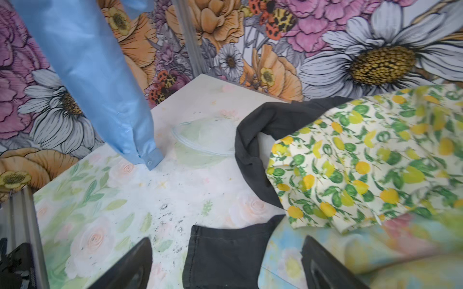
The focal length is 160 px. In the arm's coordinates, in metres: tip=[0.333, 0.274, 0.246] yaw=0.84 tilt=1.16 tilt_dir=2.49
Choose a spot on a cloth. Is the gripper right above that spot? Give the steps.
Cloth: at (372, 164)
Going straight down, the gripper lands at: (249, 275)
Offset right in the image ≈ 0.221 m
Offset up in the image ≈ 0.135 m
Image right, in the arm's axes = (cos(yaw), sin(yaw)) = (cos(0.84), sin(0.84)) = (0.667, 0.745)
Image up, in the arm's axes = (-sin(yaw), cos(yaw)) = (-0.745, 0.667)
Move = offset right * image right + offset up * image up = 0.221 * (0.667, 0.745) + 0.135 * (-0.745, 0.667) = (0.047, 0.255) m
New position = tip + move = (0.333, 0.274) + (0.047, 0.255) = (0.380, 0.529) m
Length of the move = sqrt(0.047^2 + 0.255^2) = 0.259 m
Lined up (within 0.02 m)? 0.259 >= 0.02, so no
